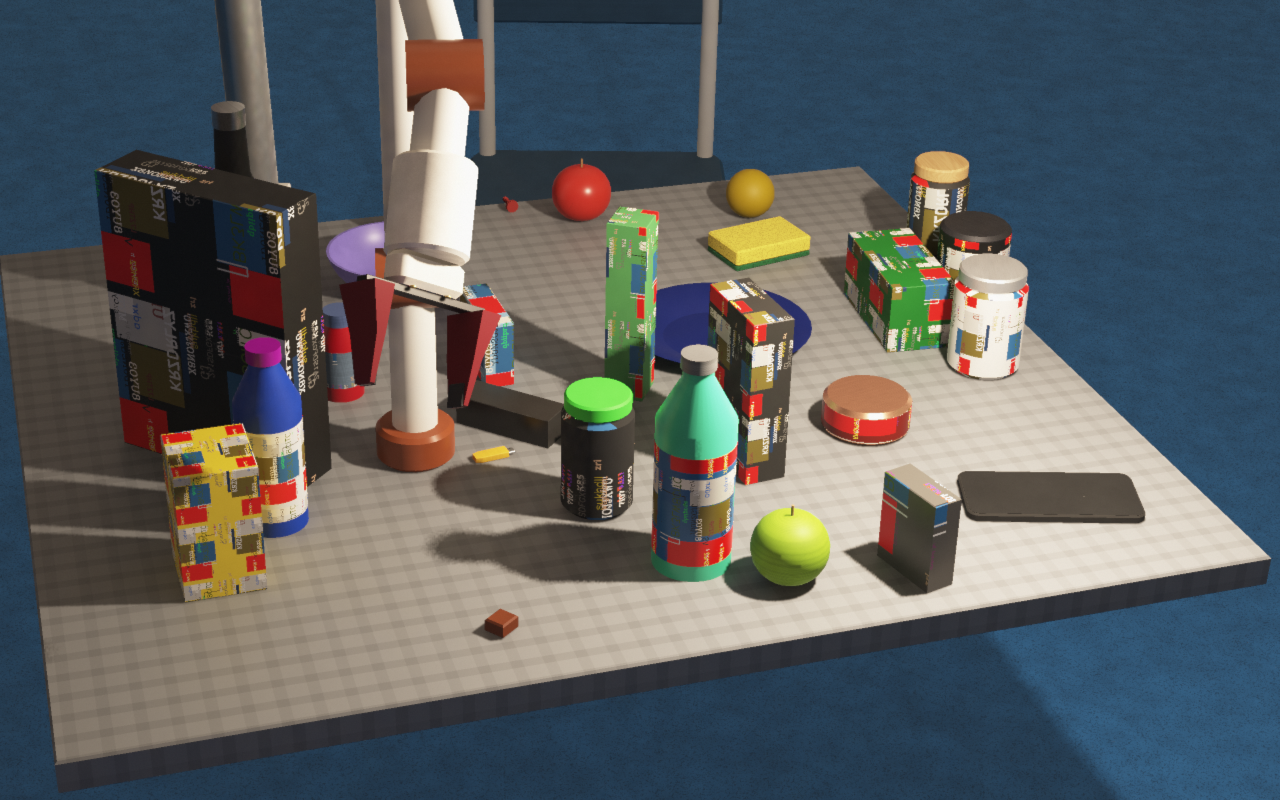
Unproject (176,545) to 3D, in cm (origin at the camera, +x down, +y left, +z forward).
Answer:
(12.0, 38.2, 171.5)

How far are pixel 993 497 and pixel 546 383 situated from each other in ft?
1.52

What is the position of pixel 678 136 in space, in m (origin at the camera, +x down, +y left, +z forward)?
(-0.629, -0.092, 4.967)

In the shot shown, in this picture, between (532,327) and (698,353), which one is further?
(532,327)

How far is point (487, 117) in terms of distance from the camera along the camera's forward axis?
11.771 ft

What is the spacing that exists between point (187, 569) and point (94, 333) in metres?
0.52

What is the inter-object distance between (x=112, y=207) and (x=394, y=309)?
26.0 cm

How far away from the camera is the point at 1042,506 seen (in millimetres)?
1859

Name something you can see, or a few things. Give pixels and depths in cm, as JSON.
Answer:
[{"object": "ball", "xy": [750, 193], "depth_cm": 239.0}, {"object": "can", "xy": [866, 410], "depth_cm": 195.2}]

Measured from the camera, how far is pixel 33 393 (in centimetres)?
201.8

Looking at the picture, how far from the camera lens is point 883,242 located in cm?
219.6

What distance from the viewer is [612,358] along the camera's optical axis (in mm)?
2016

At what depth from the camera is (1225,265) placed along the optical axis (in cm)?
439.1

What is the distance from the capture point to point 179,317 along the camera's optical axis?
6.016ft

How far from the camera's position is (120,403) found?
1918 mm

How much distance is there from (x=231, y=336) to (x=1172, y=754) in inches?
65.92

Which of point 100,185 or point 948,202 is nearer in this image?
point 100,185

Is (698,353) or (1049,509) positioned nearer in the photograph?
(698,353)
